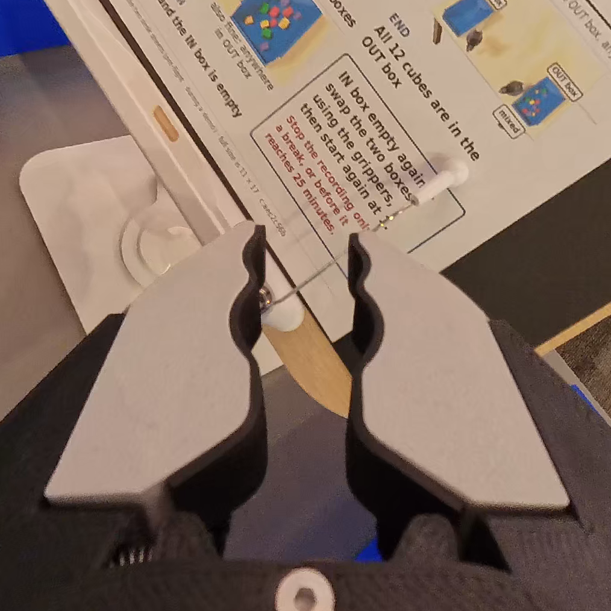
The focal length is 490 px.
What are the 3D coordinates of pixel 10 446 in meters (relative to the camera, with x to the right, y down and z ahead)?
(-0.042, 0.020, 0.072)

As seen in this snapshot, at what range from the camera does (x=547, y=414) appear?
0.078 meters

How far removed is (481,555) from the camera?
67mm

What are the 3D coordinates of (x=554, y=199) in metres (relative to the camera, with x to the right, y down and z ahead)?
(0.091, -0.040, 0.175)

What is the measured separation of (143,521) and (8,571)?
1.5 cm

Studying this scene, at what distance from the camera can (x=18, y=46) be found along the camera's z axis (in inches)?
14.83

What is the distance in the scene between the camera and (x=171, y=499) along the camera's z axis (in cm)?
6.7

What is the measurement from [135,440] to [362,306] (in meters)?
0.051

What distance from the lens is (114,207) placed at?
0.367m

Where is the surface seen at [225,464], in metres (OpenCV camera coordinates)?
(-0.011, 0.022, 0.072)

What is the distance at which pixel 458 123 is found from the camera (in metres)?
0.182

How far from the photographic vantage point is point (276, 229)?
205 mm

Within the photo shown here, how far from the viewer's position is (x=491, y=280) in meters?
0.183

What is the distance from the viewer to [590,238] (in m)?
0.173
